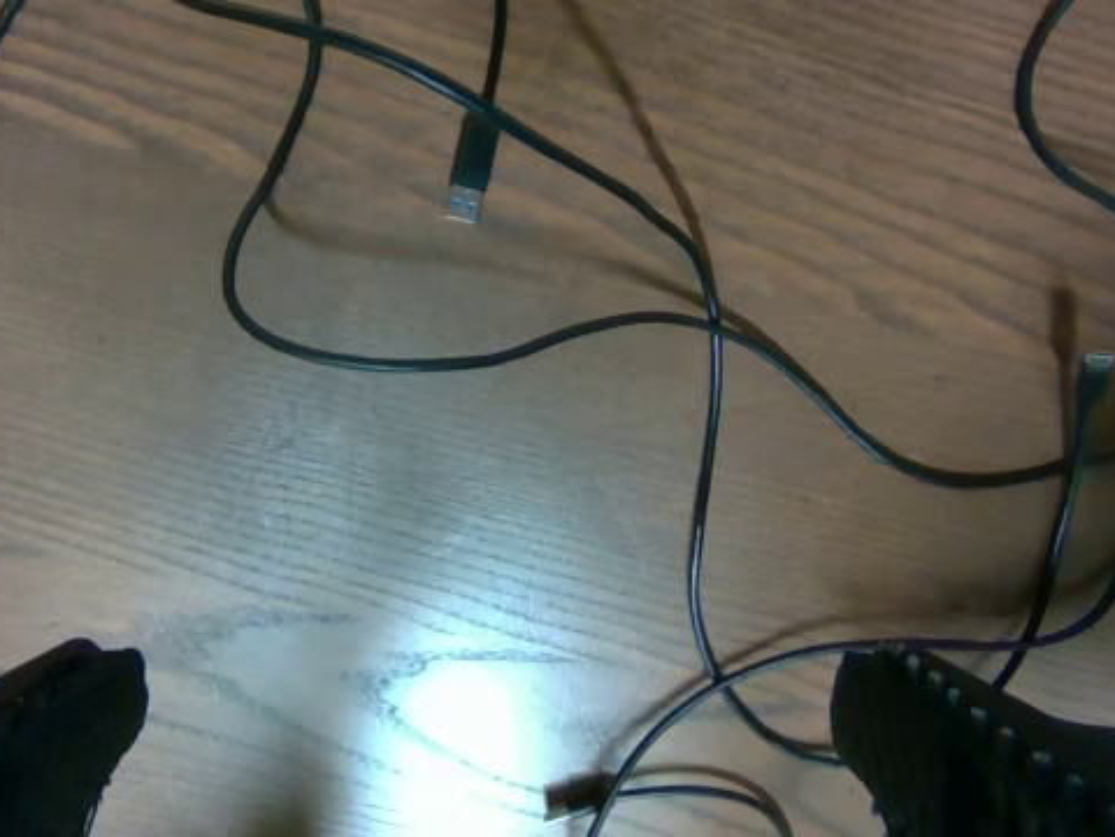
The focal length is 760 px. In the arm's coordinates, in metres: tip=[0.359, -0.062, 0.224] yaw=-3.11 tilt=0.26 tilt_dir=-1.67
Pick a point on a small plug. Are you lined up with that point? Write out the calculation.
Small plug: pixel (479, 136)
Going straight down, the gripper lands at: (472, 391)
Error right in the picture: about 0.003 m
Error up in the picture: about 0.104 m
Picture right, in the arm's axes = (cos(yaw), sin(yaw)) = (cos(-3.11), sin(-3.11)) = (-1.000, -0.032)
Picture up, in the arm's axes = (-sin(yaw), cos(yaw)) = (0.032, -1.000)
Move = error right * picture right + error up * picture up = 0.003 * (-1.000, -0.032) + 0.104 * (0.032, -1.000) = (0.000, -0.104) m
New position = tip + move = (0.359, -0.062) + (0.000, -0.104) = (0.359, -0.166) m
Length of the move = sqrt(0.000^2 + (-0.104)^2) = 0.104 m
Lined up (within 0.02 m)? 0.104 >= 0.02, so no
